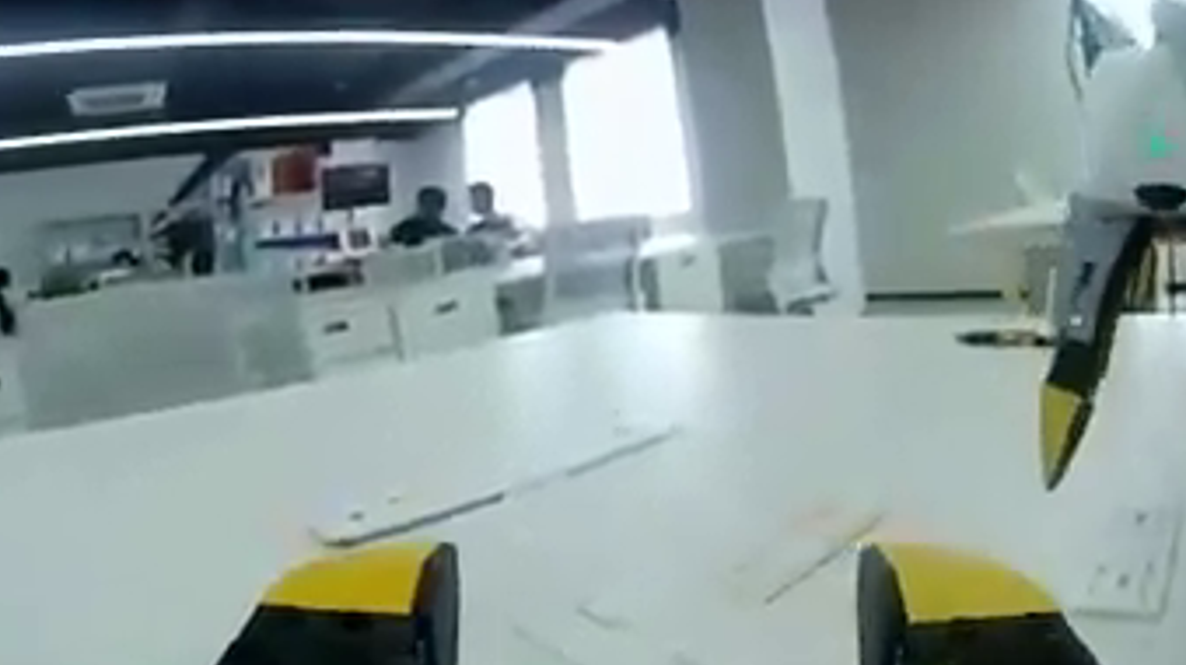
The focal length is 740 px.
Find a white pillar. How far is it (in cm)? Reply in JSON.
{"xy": [764, 96], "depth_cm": 404.3}
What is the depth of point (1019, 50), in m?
4.108
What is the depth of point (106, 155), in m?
4.827
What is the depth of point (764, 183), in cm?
409.8
